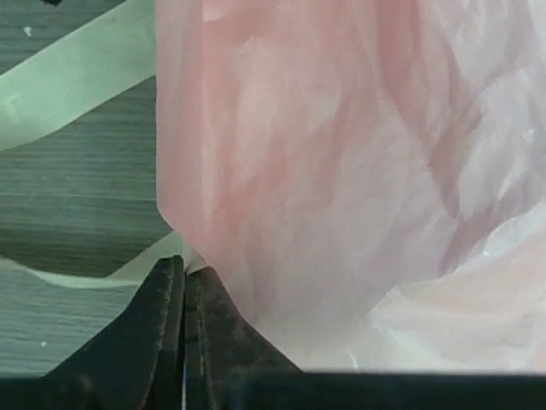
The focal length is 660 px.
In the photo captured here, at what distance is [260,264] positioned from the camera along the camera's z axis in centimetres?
19.7

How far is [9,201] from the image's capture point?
0.216 meters

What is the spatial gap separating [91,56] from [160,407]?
0.518 feet

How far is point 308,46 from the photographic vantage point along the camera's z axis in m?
0.192

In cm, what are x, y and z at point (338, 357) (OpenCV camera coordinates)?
(2.0, 4.7, 20.8)

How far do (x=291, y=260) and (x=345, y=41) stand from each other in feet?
0.218

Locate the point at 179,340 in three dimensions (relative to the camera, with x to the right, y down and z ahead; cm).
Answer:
(-1.5, 2.1, 10.2)

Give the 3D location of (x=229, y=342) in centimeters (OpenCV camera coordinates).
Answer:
(-0.7, 2.0, 9.7)

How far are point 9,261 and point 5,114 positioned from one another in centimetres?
5.0

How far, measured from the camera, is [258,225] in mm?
196

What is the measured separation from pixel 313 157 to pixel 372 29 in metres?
0.041

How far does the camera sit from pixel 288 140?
0.195 meters

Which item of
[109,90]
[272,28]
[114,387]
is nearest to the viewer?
[114,387]

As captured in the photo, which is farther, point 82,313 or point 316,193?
point 82,313

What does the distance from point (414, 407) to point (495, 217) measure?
0.573 feet

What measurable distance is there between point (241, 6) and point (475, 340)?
4.85 inches

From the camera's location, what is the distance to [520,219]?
0.653 ft

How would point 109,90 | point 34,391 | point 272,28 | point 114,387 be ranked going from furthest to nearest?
point 109,90, point 272,28, point 114,387, point 34,391

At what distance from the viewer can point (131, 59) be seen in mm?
205

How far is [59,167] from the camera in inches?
8.42

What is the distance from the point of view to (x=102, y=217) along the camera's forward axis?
0.711ft

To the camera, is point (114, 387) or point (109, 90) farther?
point (109, 90)
